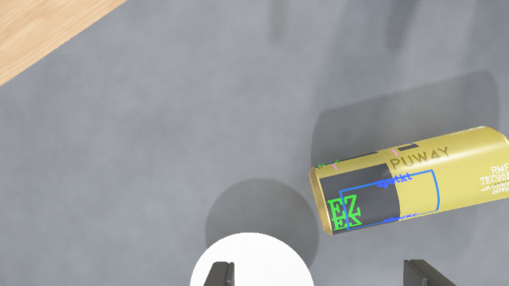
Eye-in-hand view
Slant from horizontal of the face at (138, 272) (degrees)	0°
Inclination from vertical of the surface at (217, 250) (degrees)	40°
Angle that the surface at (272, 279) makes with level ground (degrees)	0°
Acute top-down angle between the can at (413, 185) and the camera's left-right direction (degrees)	14°
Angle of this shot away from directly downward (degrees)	6°
